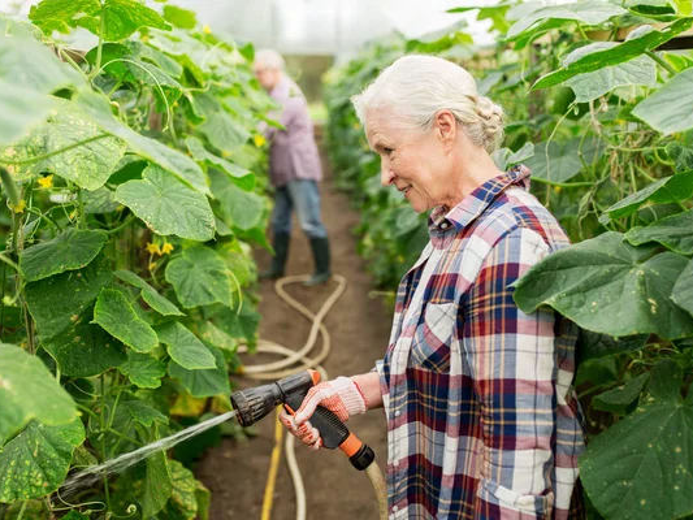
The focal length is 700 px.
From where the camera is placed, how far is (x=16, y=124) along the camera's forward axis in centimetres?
64

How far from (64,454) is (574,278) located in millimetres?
956

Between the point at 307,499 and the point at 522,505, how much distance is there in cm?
182

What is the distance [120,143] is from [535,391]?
89cm

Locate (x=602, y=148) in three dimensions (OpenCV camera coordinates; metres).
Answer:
(0.79, -0.34, 2.15)

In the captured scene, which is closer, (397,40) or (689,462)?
(689,462)

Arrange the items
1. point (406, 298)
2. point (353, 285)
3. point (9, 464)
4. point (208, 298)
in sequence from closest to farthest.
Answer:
point (9, 464) → point (406, 298) → point (208, 298) → point (353, 285)

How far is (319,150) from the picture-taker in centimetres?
1376

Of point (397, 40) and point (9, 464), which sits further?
point (397, 40)

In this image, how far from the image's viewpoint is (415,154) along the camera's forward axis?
4.62 ft

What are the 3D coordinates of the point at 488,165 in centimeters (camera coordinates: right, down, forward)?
(29, -19, 144)

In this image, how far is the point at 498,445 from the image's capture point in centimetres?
121

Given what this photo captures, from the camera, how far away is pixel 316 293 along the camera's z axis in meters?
5.32

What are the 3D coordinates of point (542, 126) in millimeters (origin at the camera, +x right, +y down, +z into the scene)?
(653, -443, 2323)

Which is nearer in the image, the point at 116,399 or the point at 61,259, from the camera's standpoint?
the point at 61,259

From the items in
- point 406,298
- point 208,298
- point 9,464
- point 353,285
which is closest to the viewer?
point 9,464

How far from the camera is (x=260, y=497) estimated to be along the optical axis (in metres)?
2.87

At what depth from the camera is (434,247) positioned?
1483 mm

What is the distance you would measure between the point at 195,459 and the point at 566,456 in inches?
84.0

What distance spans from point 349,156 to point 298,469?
611 cm

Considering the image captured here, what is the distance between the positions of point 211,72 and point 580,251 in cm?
181

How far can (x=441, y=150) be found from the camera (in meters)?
1.40

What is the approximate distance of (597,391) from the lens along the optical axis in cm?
222
